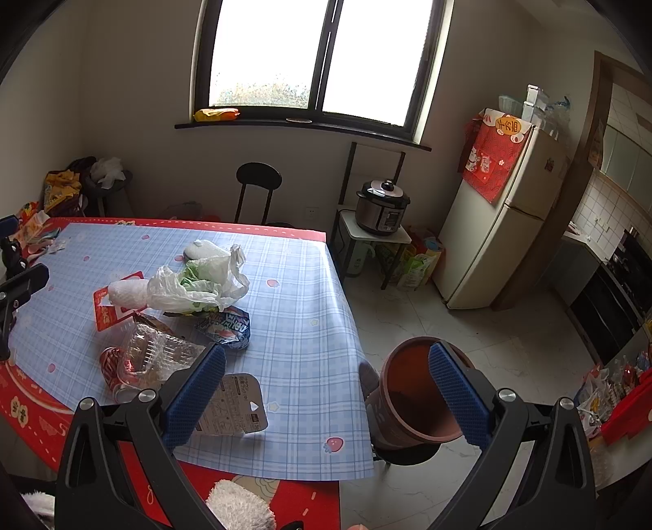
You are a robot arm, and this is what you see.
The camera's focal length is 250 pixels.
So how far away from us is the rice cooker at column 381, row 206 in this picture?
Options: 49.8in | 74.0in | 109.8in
49.8in
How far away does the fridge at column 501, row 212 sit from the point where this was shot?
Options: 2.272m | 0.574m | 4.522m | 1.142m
1.142m
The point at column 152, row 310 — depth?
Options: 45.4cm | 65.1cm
45.4cm
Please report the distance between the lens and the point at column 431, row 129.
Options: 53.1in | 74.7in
53.1in
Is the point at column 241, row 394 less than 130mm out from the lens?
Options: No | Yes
No
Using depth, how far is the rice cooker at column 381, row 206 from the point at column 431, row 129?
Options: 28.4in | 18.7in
28.4in
